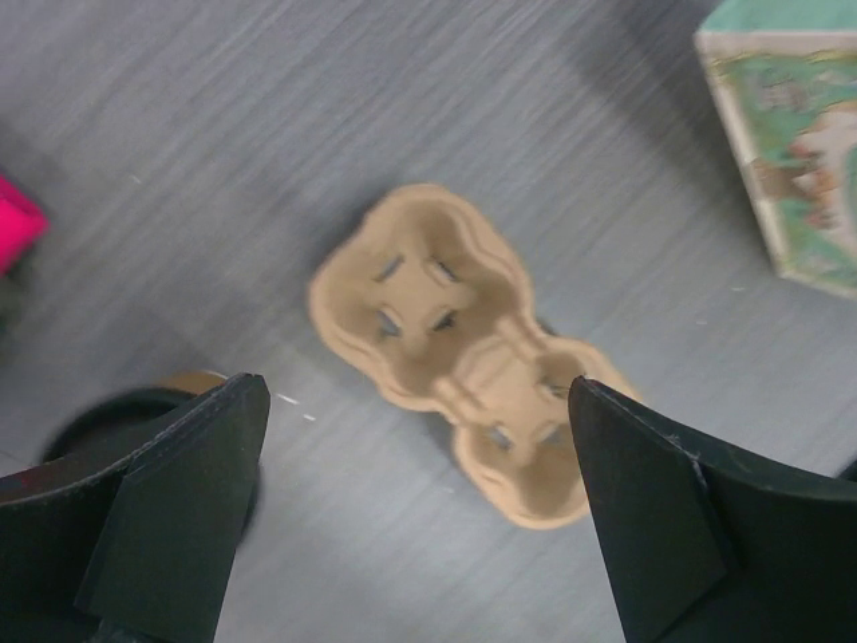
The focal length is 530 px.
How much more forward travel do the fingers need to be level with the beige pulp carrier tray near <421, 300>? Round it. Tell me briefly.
13cm along the approach axis.
